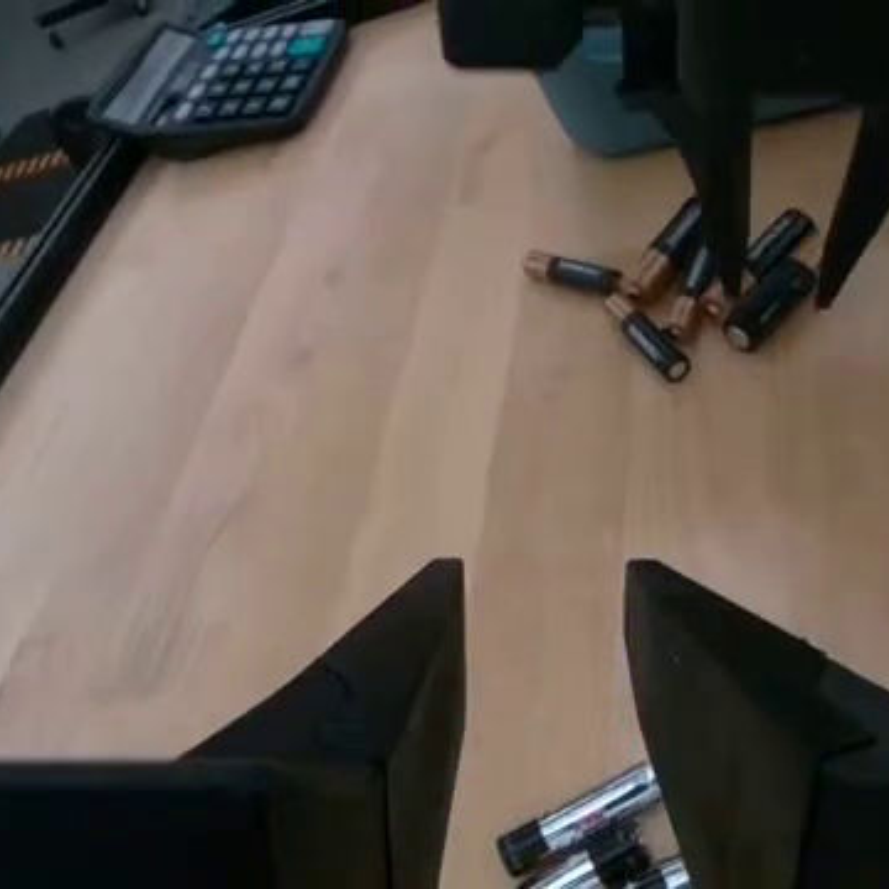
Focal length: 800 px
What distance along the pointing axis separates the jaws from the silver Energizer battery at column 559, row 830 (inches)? The silver Energizer battery at column 559, row 830: 2.1 inches.
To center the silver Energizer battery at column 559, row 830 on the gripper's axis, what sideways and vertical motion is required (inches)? It's 0.2 inches to the right and 3.8 inches down.
